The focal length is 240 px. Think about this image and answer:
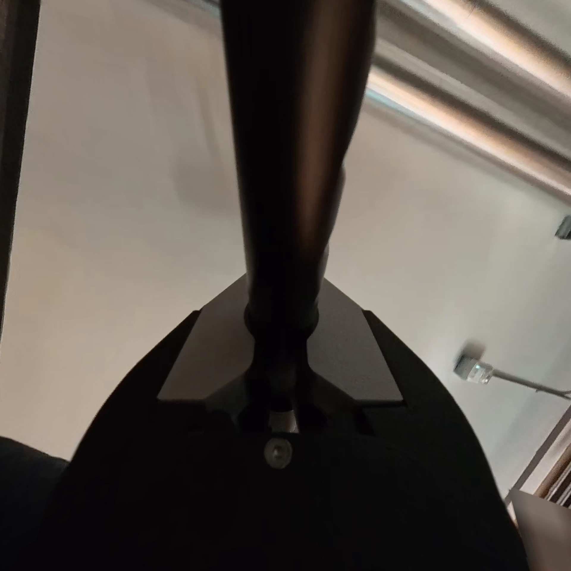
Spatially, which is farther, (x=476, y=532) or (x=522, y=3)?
(x=522, y=3)

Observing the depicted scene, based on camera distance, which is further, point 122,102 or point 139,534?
point 122,102

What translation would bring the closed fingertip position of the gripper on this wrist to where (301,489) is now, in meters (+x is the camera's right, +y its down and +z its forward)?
(0.004, 0.053, -0.108)

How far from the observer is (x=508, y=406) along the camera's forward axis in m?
1.36

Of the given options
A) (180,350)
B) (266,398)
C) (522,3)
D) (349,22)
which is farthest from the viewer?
(522,3)

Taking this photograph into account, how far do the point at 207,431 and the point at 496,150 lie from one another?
116.8 centimetres

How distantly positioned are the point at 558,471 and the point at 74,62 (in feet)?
9.94

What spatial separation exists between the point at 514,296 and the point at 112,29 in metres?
1.86

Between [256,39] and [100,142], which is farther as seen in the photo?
[100,142]

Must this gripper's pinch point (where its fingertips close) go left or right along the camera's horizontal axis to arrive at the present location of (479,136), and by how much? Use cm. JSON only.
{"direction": "right", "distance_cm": 64.4}

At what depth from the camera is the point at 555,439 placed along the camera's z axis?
144.8 cm

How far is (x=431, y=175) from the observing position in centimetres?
94.1

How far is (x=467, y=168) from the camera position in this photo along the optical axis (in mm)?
954

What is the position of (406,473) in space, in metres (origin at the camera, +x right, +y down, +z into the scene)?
(0.024, 0.037, 0.047)

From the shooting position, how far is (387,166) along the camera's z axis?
0.91 meters

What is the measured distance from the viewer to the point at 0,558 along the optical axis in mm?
162

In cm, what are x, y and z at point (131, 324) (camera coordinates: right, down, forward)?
(-59.7, 14.9, 92.8)

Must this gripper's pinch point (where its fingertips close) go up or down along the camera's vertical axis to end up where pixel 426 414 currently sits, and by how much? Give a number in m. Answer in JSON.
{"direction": "down", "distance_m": 0.047}

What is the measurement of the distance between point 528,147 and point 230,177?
1.02 m

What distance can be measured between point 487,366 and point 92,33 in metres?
1.96

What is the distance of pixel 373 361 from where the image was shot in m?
0.07

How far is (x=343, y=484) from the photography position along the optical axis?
0.150 feet

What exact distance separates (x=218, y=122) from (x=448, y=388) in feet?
5.24

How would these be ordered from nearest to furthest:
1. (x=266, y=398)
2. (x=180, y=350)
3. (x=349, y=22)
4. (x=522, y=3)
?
(x=349, y=22) → (x=180, y=350) → (x=266, y=398) → (x=522, y=3)

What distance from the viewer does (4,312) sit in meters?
0.87

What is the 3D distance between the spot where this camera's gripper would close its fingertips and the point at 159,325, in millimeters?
948

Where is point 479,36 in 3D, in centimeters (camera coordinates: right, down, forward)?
(58.2, -75.0, 72.0)
